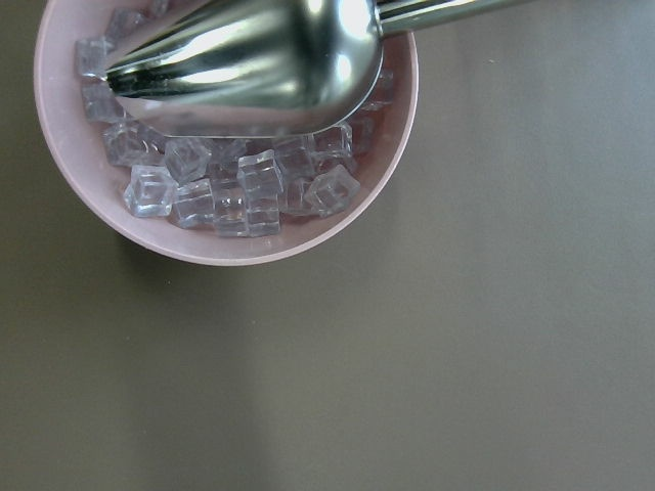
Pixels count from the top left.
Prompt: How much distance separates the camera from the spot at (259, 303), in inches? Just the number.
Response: 13.5

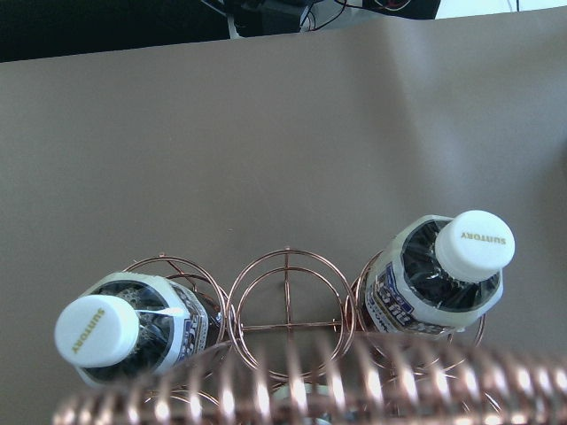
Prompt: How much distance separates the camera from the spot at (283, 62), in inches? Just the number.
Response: 19.1

